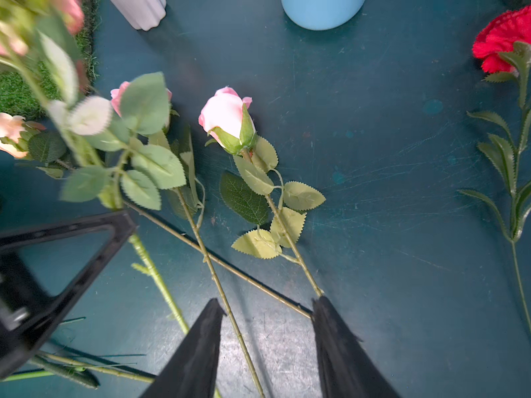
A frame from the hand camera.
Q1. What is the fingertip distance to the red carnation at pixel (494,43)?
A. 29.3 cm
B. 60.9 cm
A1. A

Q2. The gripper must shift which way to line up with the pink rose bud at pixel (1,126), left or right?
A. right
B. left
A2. B

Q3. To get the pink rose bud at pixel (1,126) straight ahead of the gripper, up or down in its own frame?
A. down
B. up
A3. B

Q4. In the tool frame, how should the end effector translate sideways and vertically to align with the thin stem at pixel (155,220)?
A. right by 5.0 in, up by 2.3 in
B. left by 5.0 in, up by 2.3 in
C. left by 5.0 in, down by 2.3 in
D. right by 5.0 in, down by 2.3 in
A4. C

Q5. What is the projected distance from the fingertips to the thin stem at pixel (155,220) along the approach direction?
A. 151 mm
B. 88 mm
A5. A

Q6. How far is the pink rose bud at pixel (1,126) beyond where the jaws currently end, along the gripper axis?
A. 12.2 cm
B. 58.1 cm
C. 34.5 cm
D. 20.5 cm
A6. D

